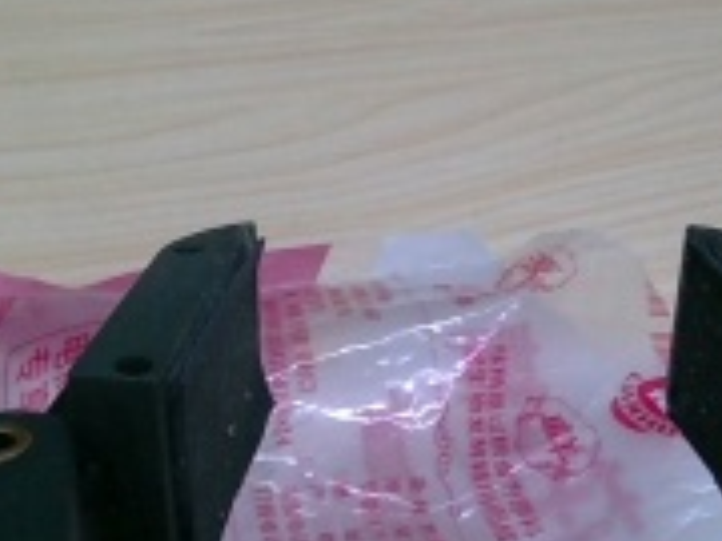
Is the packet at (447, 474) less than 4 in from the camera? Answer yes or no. No
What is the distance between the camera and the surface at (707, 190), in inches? About 11.7 in
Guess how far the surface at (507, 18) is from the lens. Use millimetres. About 363 mm
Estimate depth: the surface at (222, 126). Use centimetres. About 29.8 cm
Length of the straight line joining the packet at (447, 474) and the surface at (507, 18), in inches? About 9.8 in
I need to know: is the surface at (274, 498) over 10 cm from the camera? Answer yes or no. Yes
